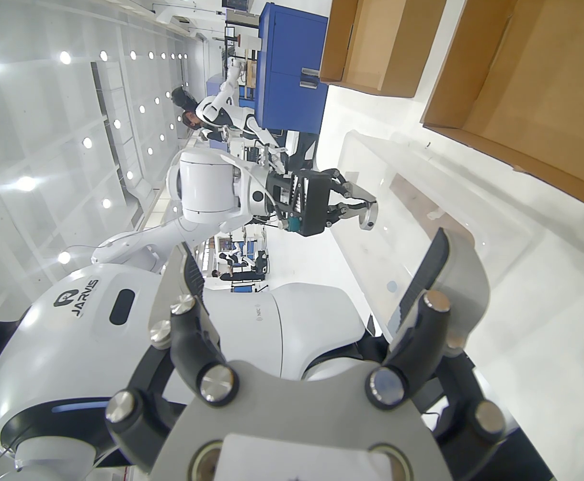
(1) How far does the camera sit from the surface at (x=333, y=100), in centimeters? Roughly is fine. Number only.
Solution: 62
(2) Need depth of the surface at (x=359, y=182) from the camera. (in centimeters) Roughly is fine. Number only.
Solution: 46
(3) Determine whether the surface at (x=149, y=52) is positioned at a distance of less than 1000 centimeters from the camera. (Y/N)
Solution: Y
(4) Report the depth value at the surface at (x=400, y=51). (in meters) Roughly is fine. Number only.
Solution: 0.31
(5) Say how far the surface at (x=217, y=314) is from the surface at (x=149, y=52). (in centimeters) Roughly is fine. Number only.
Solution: 708
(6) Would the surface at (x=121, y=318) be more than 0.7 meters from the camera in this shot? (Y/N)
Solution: N
